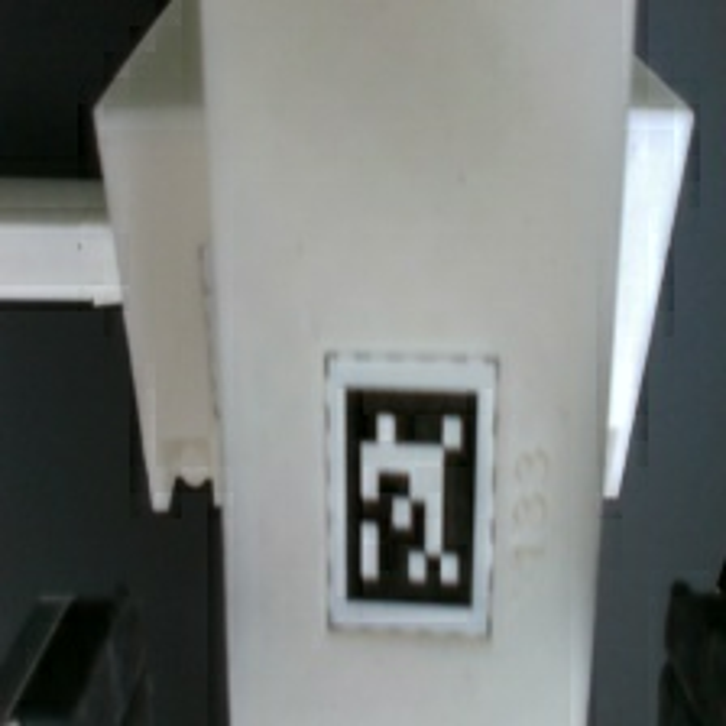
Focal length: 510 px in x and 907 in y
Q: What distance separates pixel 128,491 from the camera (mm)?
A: about 283 mm
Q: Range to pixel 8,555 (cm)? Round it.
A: about 29 cm
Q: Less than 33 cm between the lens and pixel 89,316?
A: yep
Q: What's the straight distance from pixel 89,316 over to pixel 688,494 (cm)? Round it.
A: about 34 cm
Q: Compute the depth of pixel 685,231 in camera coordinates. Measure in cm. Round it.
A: about 26 cm
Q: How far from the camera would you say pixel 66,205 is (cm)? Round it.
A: about 22 cm
